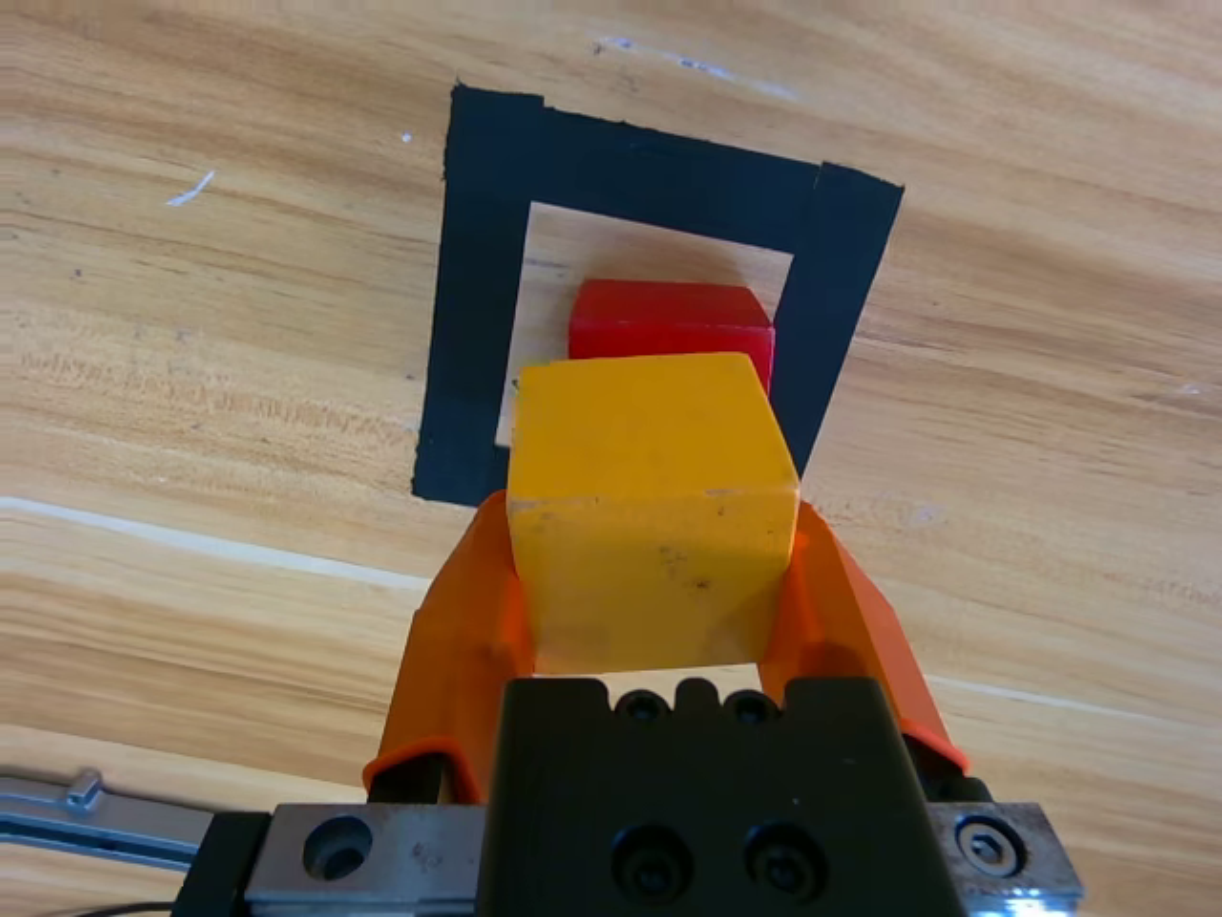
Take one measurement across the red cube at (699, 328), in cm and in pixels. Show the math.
Physical span ≈ 4.0 cm
Opposite edges: (574, 308), (772, 341)
Span in pixels = sqrt((772 - 574)^2 + (341 - 308)^2) = 201 px
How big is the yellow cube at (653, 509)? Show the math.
Physical span ≈ 5.4 cm
Opposite edges: (645, 358), (663, 667)
Span in pixels = sqrt((663 - 645)^2 + (667 - 358)^2) = 310 px
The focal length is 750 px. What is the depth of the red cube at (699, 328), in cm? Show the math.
Distance from the camera = focal length * physical span / span in pixels = 750 * 4.0 / 201 = 14.9 cm
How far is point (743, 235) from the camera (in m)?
0.174
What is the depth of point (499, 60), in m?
0.160
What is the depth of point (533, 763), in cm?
7.3
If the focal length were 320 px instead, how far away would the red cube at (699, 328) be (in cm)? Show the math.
Distance from the camera = focal length * physical span / span in pixels = 320 * 4.0 / 201 = 6.4 cm
